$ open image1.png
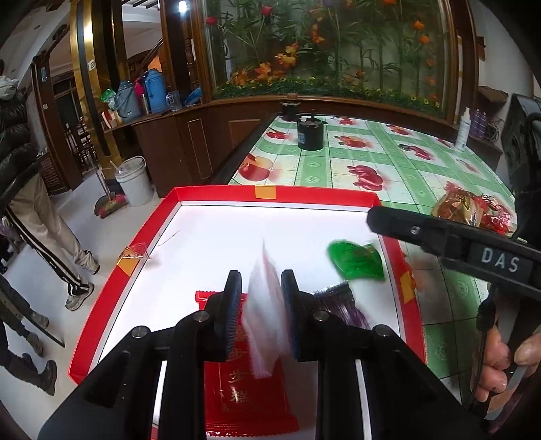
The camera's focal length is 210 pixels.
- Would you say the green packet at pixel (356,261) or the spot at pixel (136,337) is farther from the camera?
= green packet at pixel (356,261)
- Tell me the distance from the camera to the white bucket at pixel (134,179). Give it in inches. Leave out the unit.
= 61.5
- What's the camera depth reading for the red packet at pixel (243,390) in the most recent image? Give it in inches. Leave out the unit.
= 3.8
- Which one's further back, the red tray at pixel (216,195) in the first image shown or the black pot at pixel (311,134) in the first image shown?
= black pot
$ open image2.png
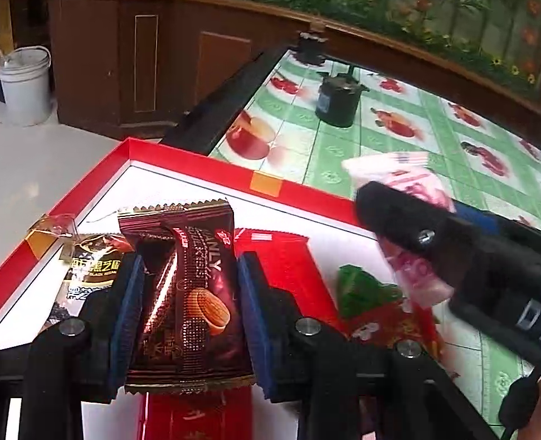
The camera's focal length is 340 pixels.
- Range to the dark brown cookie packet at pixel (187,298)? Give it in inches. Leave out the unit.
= 4.1
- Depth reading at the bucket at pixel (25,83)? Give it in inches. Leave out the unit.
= 52.1
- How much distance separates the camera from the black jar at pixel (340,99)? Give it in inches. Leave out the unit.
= 17.2
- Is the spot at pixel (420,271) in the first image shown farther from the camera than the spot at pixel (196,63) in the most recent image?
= no
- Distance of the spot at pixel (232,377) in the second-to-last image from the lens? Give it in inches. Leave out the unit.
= 4.1
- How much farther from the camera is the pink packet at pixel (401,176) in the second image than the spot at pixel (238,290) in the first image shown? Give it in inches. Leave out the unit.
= 1.6
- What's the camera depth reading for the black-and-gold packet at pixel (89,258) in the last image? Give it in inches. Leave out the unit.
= 6.2
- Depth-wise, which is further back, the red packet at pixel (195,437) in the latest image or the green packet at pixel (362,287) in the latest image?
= green packet
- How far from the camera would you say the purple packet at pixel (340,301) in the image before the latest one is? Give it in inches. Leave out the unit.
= 5.8
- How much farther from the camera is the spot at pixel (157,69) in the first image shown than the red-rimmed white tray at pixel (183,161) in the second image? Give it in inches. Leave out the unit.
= 37.4
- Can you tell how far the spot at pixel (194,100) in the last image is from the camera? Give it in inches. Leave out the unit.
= 58.6
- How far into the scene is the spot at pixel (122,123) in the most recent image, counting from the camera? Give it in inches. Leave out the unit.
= 58.1
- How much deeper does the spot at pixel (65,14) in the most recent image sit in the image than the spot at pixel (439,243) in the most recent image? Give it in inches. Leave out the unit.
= 41.1
